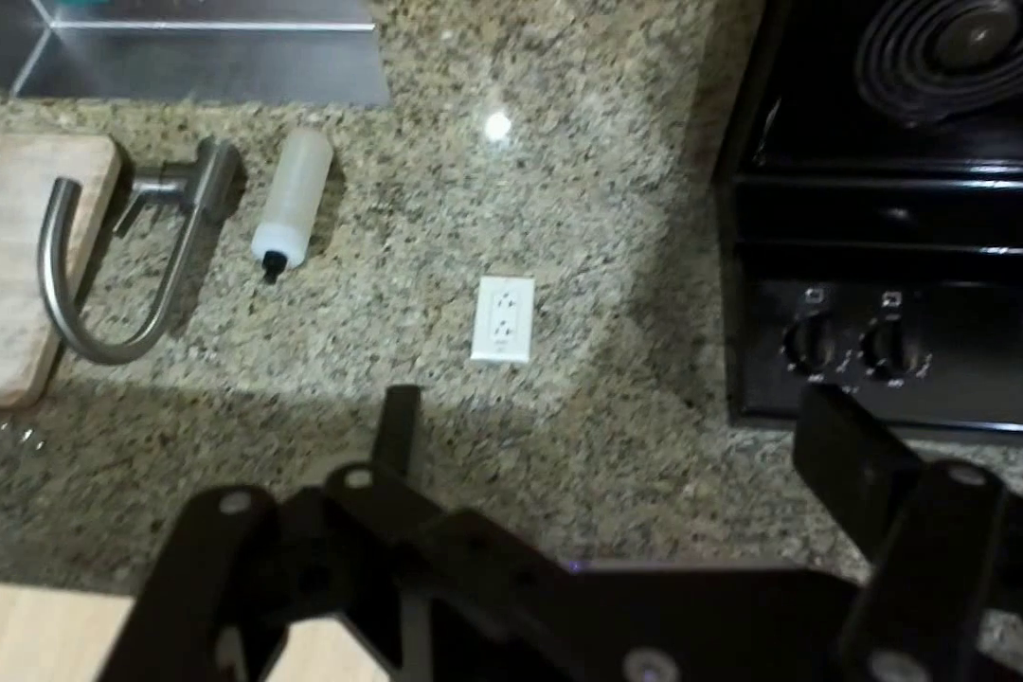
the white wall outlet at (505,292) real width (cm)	7
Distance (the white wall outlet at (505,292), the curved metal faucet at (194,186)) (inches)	17
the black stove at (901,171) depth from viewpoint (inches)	29
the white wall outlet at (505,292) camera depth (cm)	85
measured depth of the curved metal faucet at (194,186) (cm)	89
